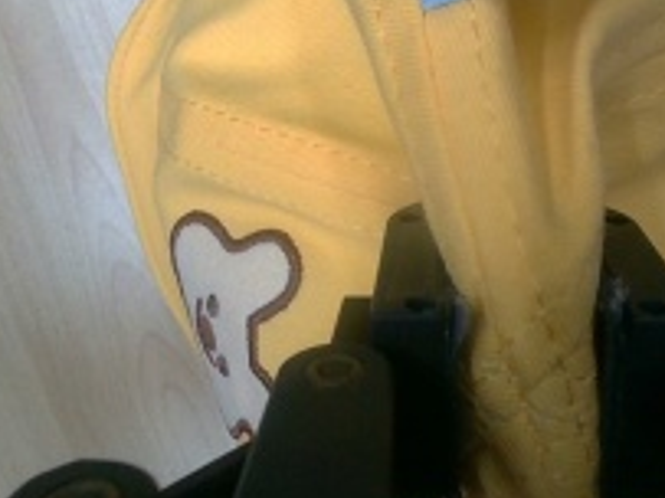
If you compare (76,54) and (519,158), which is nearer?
(519,158)

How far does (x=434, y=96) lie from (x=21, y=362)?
10.11 inches

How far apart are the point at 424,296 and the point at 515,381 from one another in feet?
0.050

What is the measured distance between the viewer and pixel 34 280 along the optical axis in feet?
0.937

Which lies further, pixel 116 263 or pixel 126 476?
pixel 116 263

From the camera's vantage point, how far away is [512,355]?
0.270 feet

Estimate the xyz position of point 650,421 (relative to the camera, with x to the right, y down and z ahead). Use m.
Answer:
(0.036, 0.020, 0.077)

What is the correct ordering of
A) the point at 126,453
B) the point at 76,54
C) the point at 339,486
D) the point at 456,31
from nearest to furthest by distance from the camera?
the point at 339,486
the point at 456,31
the point at 76,54
the point at 126,453

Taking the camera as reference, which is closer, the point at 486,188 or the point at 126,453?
the point at 486,188

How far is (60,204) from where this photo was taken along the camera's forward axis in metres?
0.278

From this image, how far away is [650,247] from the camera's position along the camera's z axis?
91 millimetres

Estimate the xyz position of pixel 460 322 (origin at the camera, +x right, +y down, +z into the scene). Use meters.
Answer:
(0.015, 0.009, 0.083)

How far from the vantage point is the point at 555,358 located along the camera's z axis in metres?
0.082

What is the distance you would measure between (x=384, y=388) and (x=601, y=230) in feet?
0.118

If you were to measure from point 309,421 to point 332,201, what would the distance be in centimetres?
6.1

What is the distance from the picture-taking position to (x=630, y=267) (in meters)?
0.085

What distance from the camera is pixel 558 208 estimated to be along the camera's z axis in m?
0.084

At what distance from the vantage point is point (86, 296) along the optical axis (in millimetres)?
285

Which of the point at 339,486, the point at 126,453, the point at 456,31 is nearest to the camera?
the point at 339,486

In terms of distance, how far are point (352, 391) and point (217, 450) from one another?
237 millimetres

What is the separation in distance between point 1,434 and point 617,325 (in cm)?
28.4

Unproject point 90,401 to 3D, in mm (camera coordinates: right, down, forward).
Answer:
(-93, 59, 295)

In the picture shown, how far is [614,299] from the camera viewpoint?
8.0 centimetres
